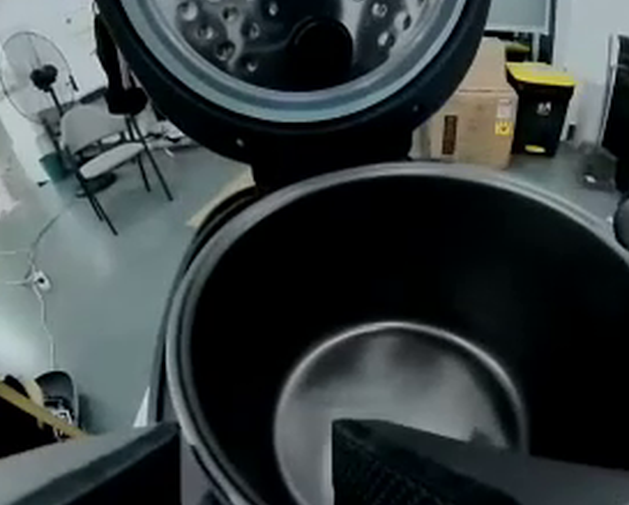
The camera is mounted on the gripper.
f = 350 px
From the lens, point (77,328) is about 56.2 in away.
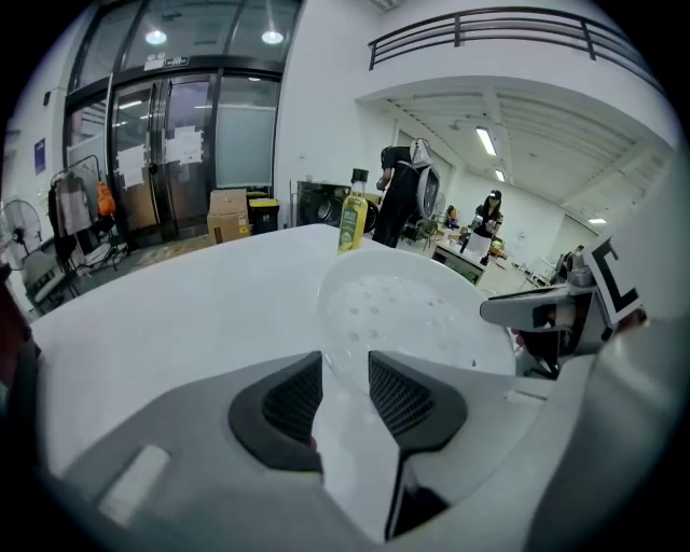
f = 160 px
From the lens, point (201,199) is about 72.2 in away.
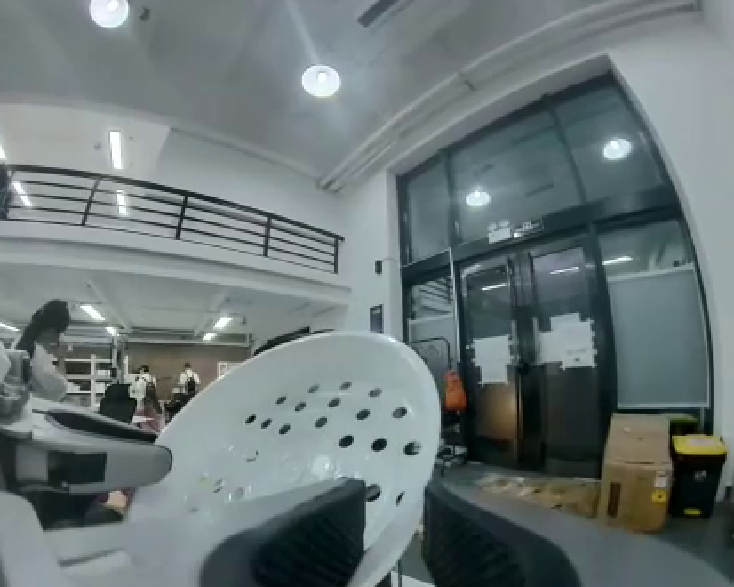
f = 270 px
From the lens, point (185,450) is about 6.9 in away.
